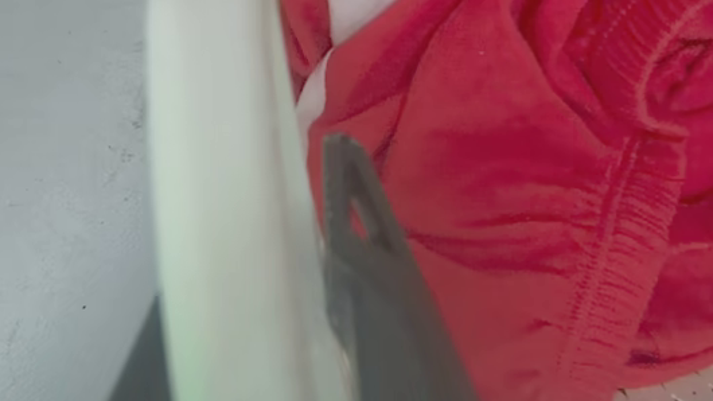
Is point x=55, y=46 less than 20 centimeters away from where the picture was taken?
no
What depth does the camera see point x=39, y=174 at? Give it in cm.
38.2 centimeters
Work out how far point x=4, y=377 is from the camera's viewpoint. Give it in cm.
40.3 centimeters
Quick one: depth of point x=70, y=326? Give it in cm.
40.4 centimeters
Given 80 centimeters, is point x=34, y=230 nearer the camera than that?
yes
